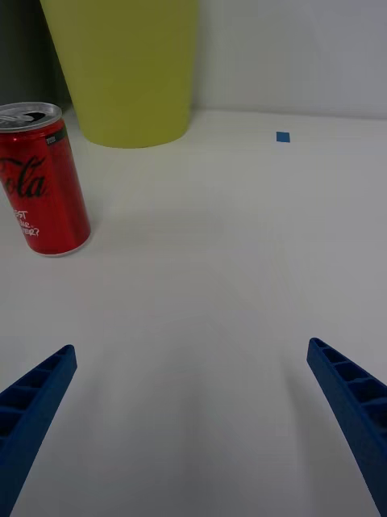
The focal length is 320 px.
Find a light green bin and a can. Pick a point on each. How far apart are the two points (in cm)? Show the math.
Light green bin: at (122, 65), depth ≈ 34.7 cm
Can: at (42, 187), depth ≈ 21.3 cm
Difference in the image plane ≈ 16.9 cm
Depth difference = 34.7 - 21.3 = 13.4 cm
Total distance = √(difference in the image plane² + depth difference²) = √(16.9² + 13.4²) = 21.6 cm
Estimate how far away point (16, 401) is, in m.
0.105
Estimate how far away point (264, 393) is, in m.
0.175
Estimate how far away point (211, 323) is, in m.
0.210
